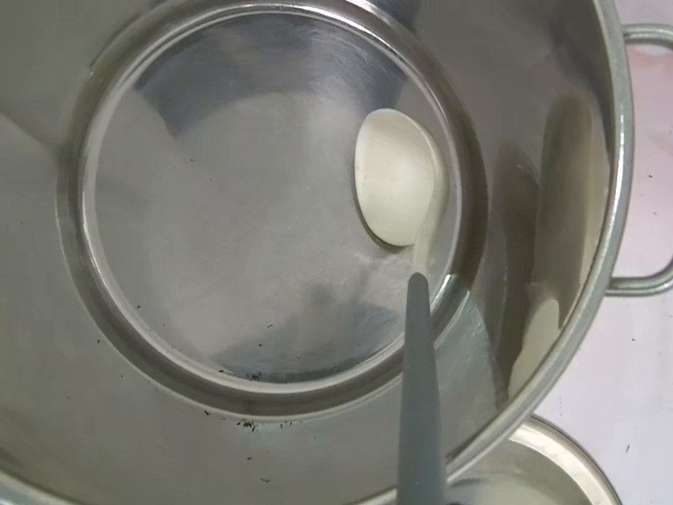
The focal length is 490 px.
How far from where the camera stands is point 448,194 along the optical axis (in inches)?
12.72

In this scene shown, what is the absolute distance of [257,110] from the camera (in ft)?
1.086

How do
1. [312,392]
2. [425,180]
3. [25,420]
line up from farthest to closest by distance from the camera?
[312,392], [425,180], [25,420]

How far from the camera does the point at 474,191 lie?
317mm

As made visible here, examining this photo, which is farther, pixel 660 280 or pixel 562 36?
pixel 562 36

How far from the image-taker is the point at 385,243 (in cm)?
32.6

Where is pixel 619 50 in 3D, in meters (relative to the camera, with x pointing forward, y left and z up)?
(0.166, -0.106, 0.071)

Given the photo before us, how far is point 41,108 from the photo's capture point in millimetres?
282

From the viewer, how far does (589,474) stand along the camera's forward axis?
316 mm

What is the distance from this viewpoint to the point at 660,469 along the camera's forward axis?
0.323 meters

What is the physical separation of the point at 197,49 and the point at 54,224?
13.0cm

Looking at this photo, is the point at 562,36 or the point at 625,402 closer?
the point at 562,36

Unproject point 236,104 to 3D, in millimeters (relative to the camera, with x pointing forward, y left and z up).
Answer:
(331, 61, 90)

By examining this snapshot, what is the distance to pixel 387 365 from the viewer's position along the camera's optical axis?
1.017 ft

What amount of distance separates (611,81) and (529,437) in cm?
23.5

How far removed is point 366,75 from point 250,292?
155 millimetres

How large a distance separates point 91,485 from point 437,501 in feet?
0.409

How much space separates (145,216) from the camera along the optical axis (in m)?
0.321

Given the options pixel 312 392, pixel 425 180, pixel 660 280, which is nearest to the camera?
pixel 660 280

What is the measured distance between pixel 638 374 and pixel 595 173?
8.92 inches

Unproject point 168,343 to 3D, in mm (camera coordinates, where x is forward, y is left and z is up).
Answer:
(316, 98, -51)

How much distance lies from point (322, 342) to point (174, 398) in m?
0.089
